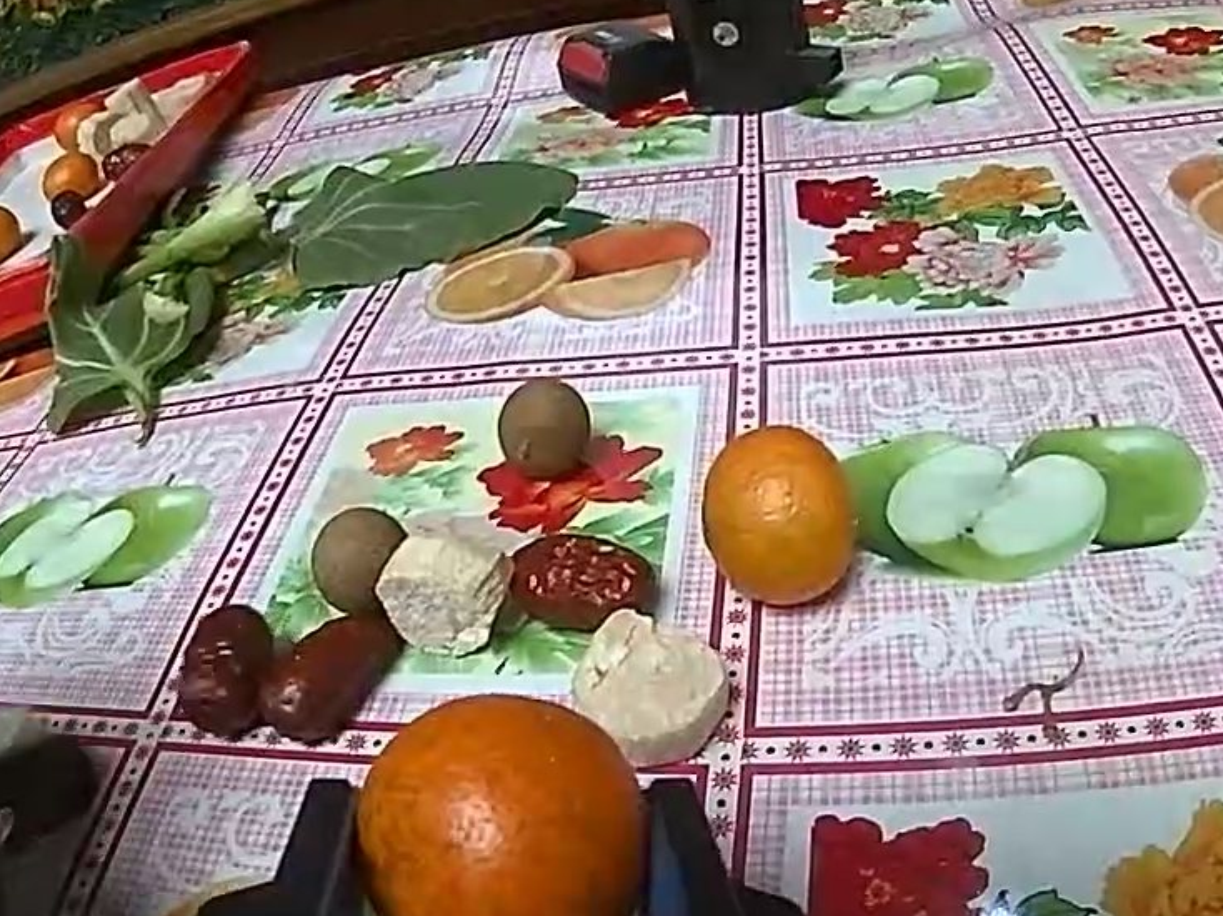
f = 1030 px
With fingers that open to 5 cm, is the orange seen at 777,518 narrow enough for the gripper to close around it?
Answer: yes
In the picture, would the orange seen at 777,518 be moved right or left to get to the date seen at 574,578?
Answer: left
